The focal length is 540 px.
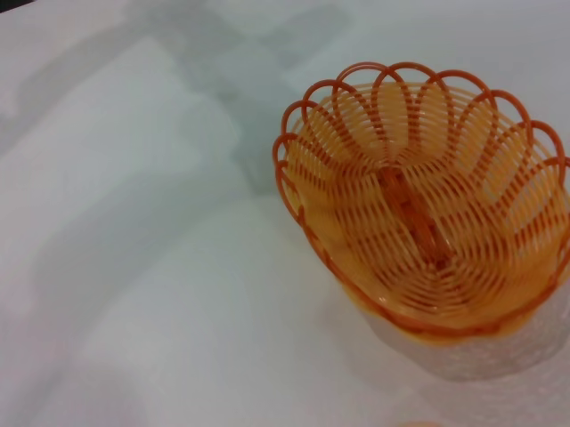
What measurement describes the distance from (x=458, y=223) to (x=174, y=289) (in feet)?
0.547

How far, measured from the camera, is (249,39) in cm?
49.4

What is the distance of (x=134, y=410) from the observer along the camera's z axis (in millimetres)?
273

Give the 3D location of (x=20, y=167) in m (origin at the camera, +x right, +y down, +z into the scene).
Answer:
(-0.208, -0.037, 0.421)

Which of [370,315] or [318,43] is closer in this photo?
[370,315]

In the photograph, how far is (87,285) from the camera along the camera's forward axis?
0.332 meters

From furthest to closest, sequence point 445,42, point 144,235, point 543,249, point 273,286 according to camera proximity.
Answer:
point 445,42
point 144,235
point 273,286
point 543,249

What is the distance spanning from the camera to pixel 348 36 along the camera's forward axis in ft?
1.551

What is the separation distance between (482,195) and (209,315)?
167 mm

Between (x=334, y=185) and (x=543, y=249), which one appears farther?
(x=334, y=185)

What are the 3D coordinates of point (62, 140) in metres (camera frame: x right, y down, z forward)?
(-0.183, -0.060, 0.436)

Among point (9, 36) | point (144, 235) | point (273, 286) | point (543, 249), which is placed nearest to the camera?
point (543, 249)

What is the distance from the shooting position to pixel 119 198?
38.0 cm

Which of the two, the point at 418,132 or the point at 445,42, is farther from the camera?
the point at 445,42

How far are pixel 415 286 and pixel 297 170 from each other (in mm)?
89

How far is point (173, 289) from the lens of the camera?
12.61 inches

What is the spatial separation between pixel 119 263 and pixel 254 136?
136mm

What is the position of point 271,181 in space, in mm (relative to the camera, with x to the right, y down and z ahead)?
(-14, -24, 370)

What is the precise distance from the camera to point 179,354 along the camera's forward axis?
291 millimetres

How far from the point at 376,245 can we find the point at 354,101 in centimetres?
10.0

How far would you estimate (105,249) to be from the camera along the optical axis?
350 millimetres

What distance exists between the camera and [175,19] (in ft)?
1.780

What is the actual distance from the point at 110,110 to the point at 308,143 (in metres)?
0.214
